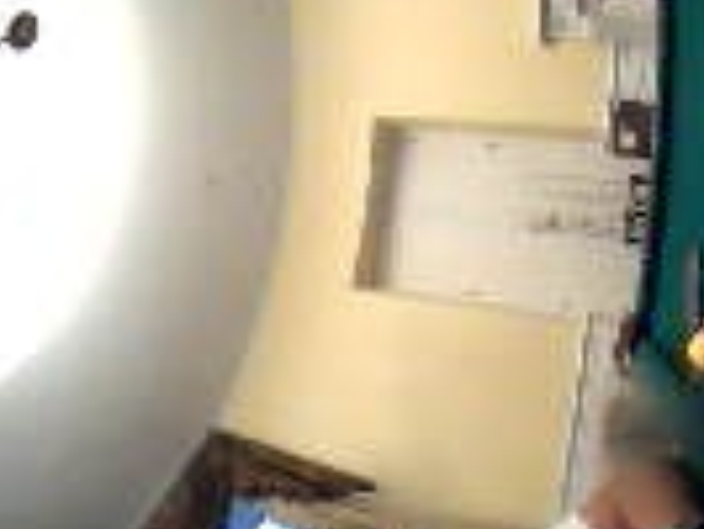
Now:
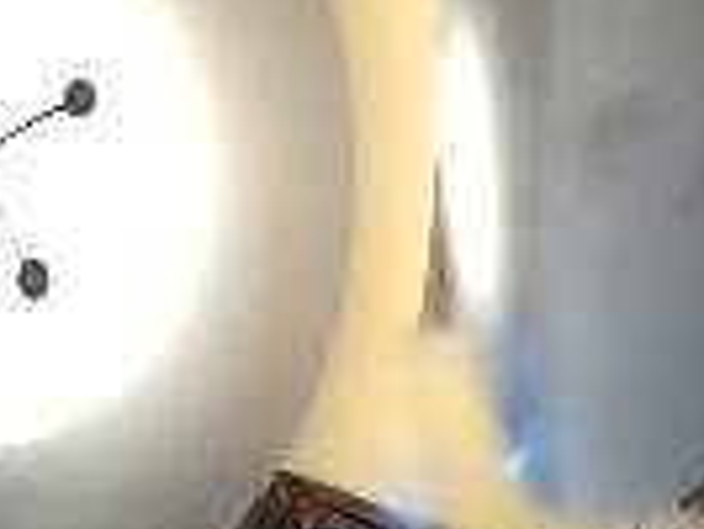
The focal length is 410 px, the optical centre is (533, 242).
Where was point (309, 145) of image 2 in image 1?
[245, 92]
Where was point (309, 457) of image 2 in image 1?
[242, 415]
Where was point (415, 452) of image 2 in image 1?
[349, 409]
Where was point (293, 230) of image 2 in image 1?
[225, 180]
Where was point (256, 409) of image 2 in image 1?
[187, 368]
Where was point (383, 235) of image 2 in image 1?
[318, 188]
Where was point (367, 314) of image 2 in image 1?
[300, 270]
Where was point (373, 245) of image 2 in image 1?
[306, 199]
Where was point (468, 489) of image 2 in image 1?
[402, 445]
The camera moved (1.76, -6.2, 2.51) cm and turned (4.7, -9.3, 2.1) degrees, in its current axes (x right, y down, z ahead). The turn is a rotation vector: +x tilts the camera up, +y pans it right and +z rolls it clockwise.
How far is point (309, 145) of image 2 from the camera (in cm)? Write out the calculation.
In image 1: (245, 92)
Lens distortion: too large to triangulate
Estimated depth: about 318.2 cm
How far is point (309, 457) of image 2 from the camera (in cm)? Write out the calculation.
In image 1: (242, 415)
Lens distortion: too large to triangulate
Estimated depth: about 286.6 cm
